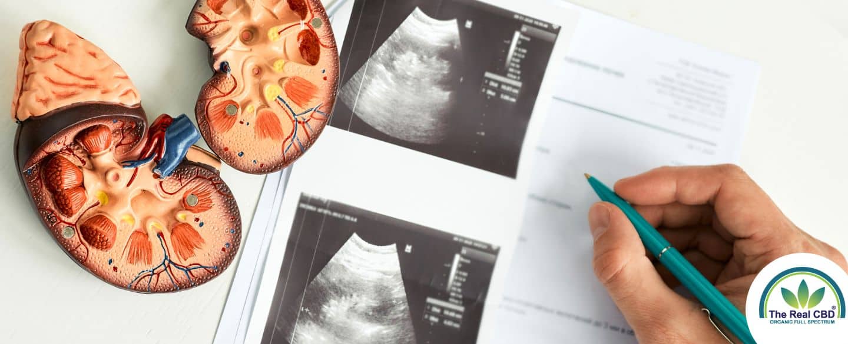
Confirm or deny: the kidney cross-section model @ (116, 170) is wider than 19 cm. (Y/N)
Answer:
N
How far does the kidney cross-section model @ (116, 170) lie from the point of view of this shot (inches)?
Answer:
about 13 in
